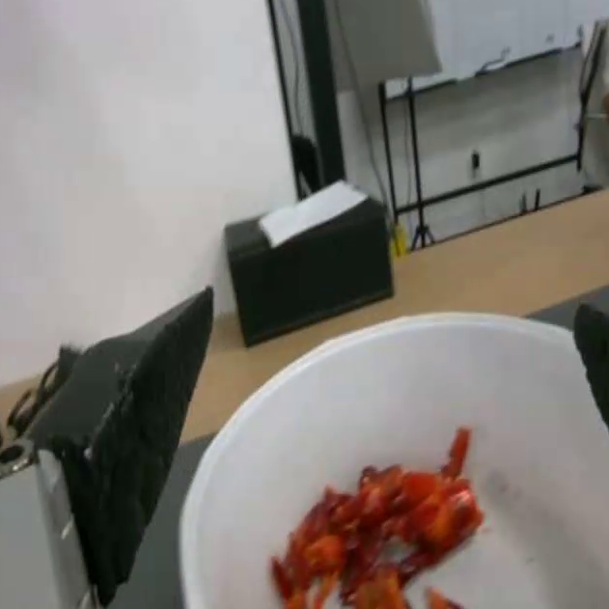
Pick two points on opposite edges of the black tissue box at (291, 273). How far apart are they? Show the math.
Actual span ≈ 20.0 cm
Endpoints: (233, 285), (389, 255)
Apparent span = √((389 − 233)² + (285 − 255)²) = 159 px
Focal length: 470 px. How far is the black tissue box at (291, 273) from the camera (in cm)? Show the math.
Depth = focal length × actual span ÷ apparent span = 470 × 20.0 ÷ 159 = 59.1 cm
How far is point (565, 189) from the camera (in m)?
3.370
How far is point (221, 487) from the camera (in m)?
0.257
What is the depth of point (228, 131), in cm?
64.9
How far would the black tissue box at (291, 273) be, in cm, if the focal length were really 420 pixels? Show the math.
Depth = focal length × actual span ÷ apparent span = 420 × 20.0 ÷ 159 = 52.8 cm
